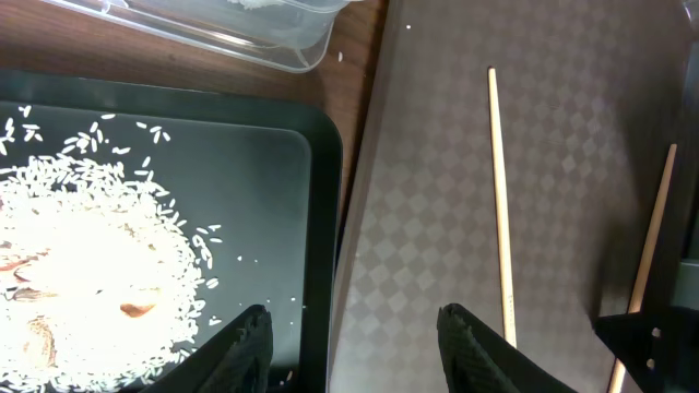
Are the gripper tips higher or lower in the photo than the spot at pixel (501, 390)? higher
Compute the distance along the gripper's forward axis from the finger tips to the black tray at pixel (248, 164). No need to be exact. 13 cm
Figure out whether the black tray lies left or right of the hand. left
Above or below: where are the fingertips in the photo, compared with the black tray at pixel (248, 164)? below
